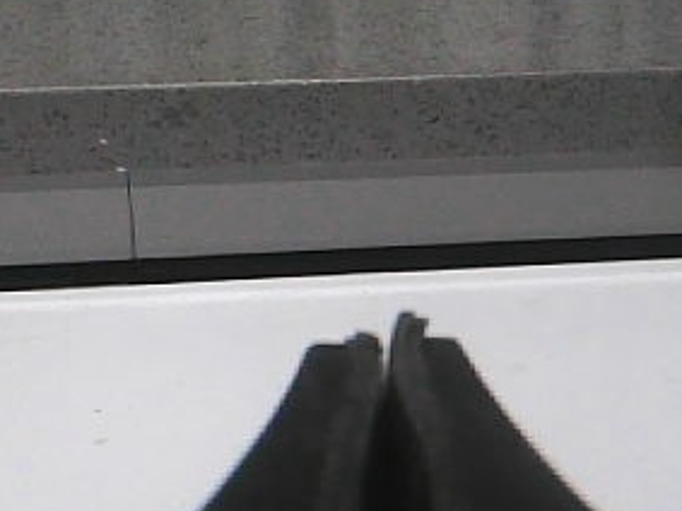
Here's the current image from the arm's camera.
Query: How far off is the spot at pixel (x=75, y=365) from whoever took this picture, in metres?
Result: Around 0.487 m
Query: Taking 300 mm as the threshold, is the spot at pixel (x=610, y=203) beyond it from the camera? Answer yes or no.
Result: Yes
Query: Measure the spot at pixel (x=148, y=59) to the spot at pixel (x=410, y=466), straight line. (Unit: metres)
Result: Around 0.455 m
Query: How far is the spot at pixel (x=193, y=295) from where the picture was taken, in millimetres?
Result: Around 534 mm
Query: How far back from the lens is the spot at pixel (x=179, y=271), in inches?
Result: Around 21.7 in
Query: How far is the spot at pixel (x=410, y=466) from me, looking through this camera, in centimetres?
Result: Around 10.0 cm
